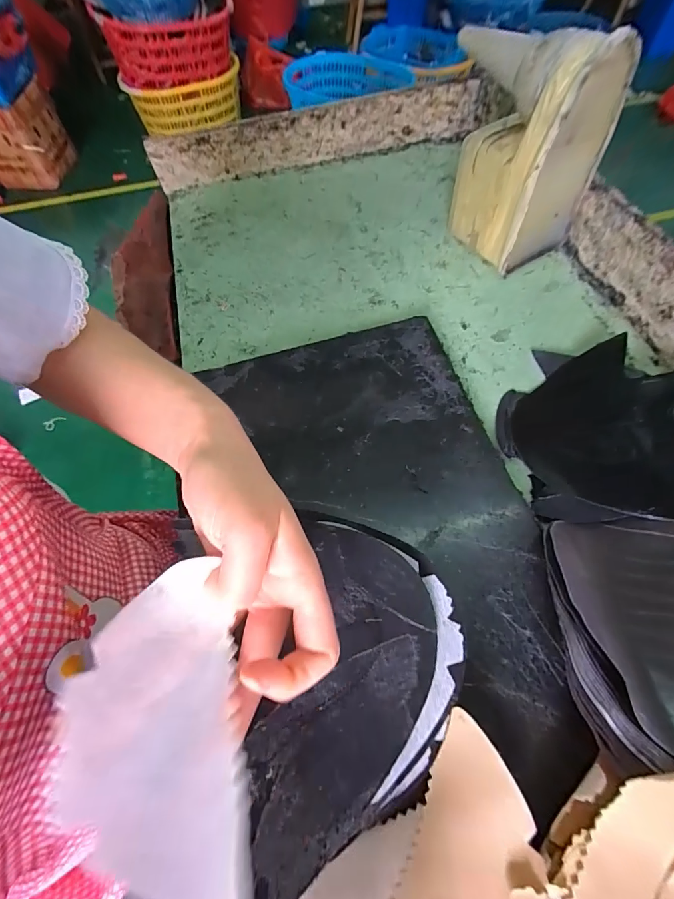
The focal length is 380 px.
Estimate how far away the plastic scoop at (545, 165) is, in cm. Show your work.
Opposite edges: (503, 29), (503, 275)
Real span ~ 28.5 cm
Apparent span = 275 - 29 = 246 px
Distance from the camera = focal length * real span / apparent span = 380 * 28.5 / 246 = 44.0 cm
